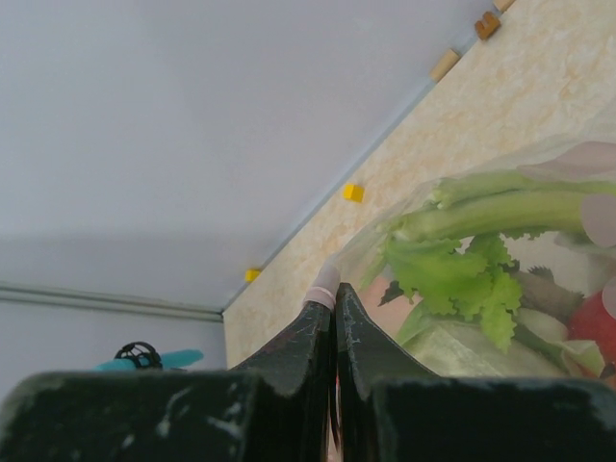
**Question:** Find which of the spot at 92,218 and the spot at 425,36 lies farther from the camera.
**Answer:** the spot at 92,218

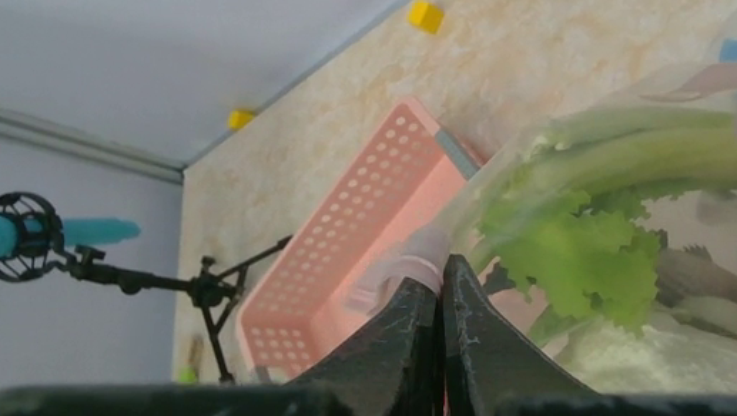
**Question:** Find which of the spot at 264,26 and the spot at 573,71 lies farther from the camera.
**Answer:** the spot at 264,26

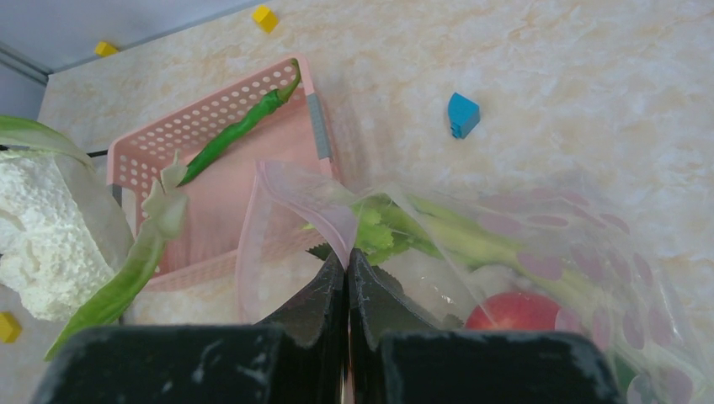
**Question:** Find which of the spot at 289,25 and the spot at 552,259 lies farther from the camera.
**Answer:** the spot at 289,25

